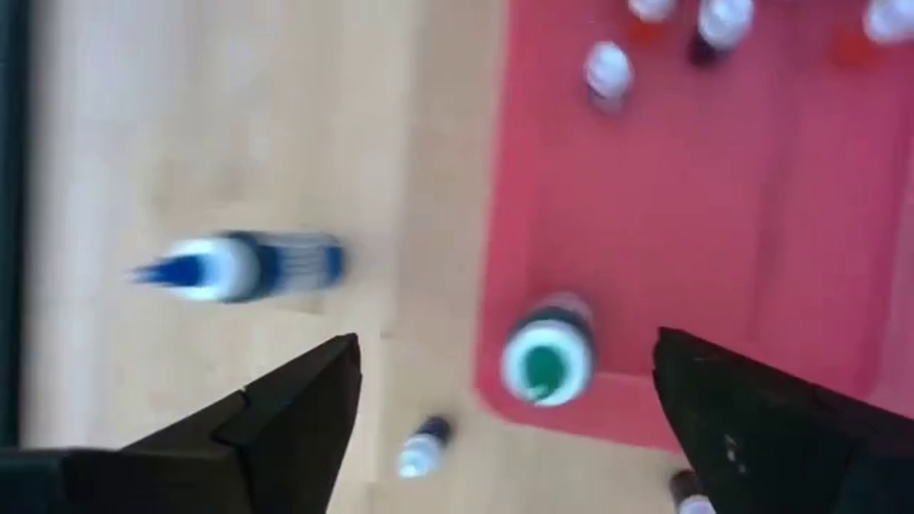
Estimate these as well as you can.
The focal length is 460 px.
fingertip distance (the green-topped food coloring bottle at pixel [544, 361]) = 5 cm
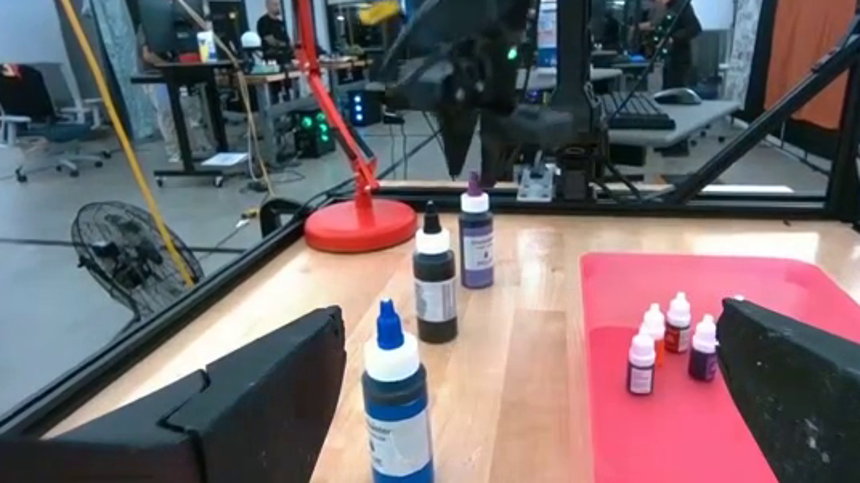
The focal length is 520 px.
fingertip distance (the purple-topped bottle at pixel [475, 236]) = 41 cm
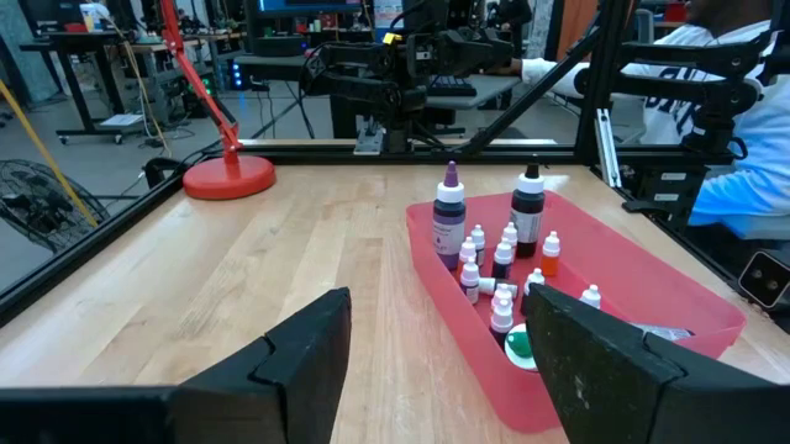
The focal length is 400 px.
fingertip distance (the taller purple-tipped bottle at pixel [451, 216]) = 31 cm
